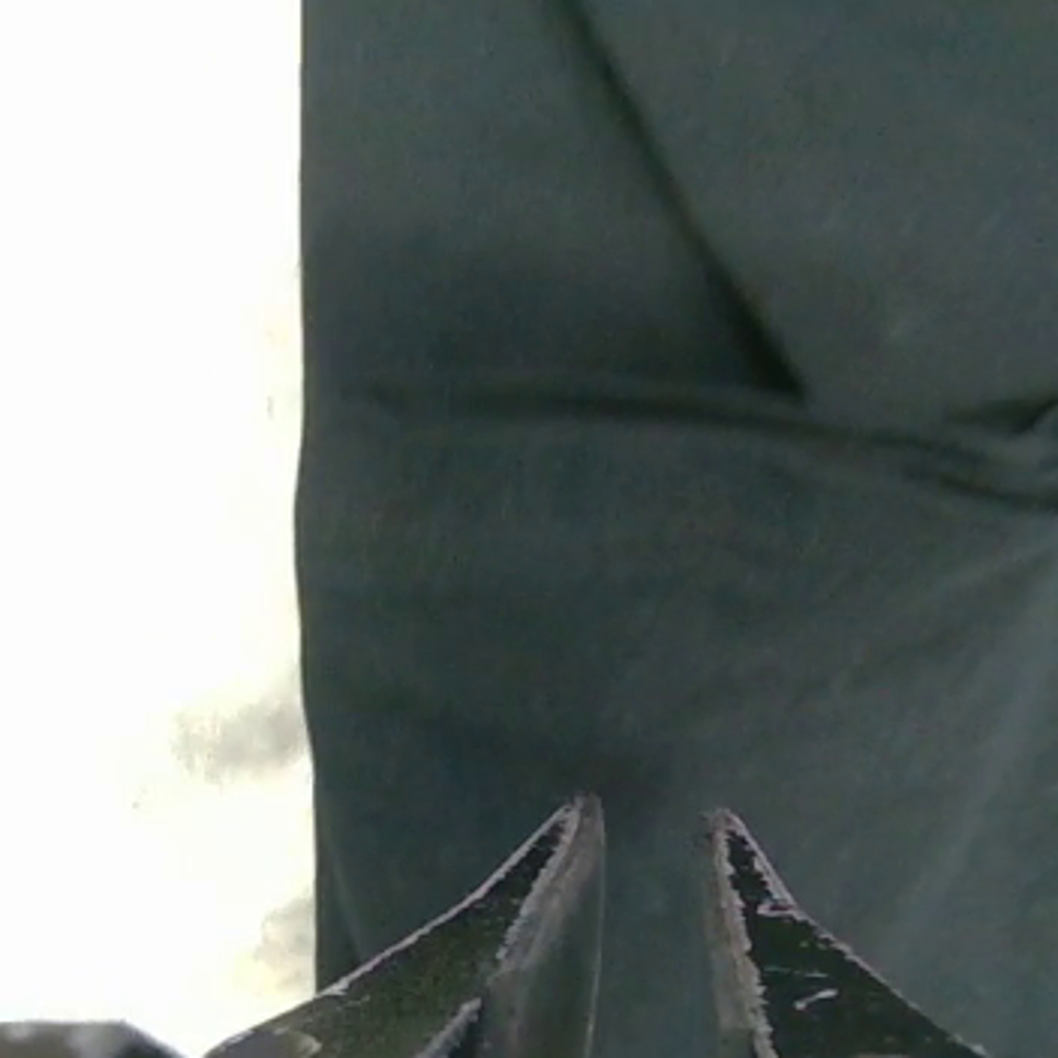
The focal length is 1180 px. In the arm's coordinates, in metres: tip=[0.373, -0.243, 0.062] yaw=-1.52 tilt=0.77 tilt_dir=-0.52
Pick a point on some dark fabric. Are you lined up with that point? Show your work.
Dark fabric: at (915, 419)
Spot straight below the gripper: (531, 746)
Offset right in the image ≈ 0.068 m
Offset up in the image ≈ 0.051 m
Image right, in the arm's axes = (cos(yaw), sin(yaw)) = (cos(-1.52), sin(-1.52)) = (0.051, -0.999)
Image up, in the arm's axes = (-sin(yaw), cos(yaw)) = (0.999, 0.051)
Move = offset right * image right + offset up * image up = 0.068 * (0.051, -0.999) + 0.051 * (0.999, 0.051) = (0.054, -0.065) m
Target = tip + move = (0.373, -0.243) + (0.054, -0.065) = (0.427, -0.308) m
Length of the move = sqrt(0.054^2 + (-0.065)^2) = 0.085 m
Lined up (within 0.02 m)? 0.085 >= 0.02, so no
